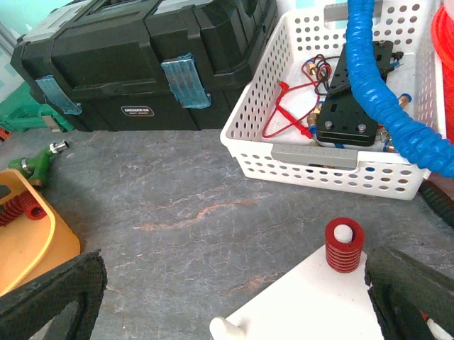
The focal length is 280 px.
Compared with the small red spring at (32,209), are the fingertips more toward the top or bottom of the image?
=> Bottom.
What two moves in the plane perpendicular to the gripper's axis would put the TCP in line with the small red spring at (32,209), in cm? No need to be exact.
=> Left 30 centimetres; down 17 centimetres.
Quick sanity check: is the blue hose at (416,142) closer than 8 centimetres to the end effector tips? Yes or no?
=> No.
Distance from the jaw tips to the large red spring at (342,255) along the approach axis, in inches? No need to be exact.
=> 4 inches.
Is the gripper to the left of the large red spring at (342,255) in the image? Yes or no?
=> Yes.
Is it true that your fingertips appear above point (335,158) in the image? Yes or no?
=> No.
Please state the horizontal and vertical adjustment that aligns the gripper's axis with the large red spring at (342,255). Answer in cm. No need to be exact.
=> Right 9 centimetres; down 9 centimetres.
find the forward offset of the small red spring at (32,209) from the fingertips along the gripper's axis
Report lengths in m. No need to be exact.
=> 0.27 metres.
